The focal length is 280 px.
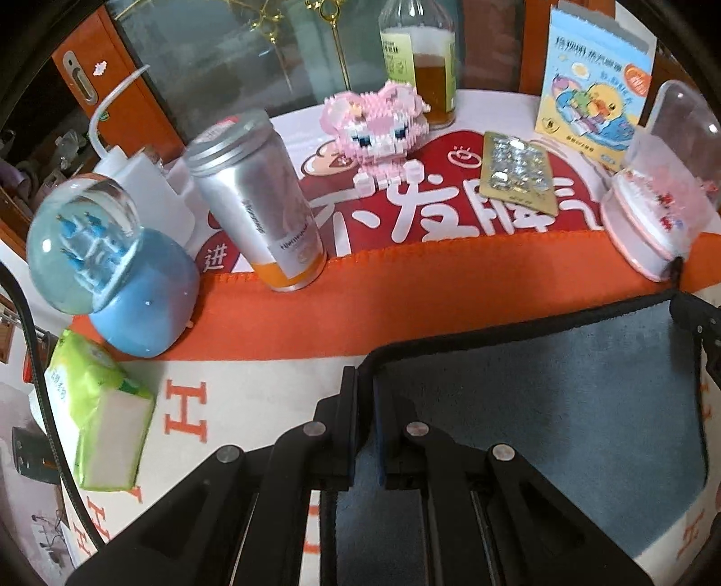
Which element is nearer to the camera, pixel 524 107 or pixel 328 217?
pixel 328 217

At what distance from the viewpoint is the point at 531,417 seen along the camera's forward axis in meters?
0.113

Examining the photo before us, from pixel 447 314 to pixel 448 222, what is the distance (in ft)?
0.248

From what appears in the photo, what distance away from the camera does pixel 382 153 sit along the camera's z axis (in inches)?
7.31

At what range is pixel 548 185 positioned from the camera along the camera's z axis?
191mm

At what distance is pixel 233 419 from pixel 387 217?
7.15 inches

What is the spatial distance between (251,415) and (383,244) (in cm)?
14.6

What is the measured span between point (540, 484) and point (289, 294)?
17.7cm

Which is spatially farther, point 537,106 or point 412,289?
point 537,106

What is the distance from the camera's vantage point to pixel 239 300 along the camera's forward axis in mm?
194

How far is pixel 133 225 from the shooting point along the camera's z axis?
134 mm

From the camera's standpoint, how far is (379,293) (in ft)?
0.581

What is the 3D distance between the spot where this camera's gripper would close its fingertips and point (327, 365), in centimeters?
3.7

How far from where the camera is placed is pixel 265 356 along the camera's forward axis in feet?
0.561

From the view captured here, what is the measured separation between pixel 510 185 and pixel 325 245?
0.166m

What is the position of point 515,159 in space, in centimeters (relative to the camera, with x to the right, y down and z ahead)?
(15.0, -14.1, 20.9)

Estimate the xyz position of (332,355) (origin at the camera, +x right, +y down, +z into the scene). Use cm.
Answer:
(-1.6, 3.0, 16.4)

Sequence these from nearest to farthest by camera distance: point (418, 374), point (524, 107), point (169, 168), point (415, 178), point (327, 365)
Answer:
point (418, 374) → point (327, 365) → point (415, 178) → point (524, 107) → point (169, 168)

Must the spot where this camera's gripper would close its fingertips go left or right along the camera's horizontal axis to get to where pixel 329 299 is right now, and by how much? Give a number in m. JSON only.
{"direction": "left", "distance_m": 0.019}

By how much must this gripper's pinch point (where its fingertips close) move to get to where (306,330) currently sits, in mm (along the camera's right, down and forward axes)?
(-33, -19, 44)

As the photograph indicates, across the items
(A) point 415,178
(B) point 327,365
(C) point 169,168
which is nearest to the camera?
(B) point 327,365

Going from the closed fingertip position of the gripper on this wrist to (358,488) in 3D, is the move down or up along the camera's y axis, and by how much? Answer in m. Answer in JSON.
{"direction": "down", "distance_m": 0.053}

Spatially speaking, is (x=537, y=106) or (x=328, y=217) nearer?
(x=328, y=217)

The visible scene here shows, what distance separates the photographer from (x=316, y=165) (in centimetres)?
25.2

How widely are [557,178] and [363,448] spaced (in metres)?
0.283

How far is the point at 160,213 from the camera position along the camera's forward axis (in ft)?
0.616

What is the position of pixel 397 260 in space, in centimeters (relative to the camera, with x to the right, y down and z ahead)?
(2.6, -3.1, 18.5)
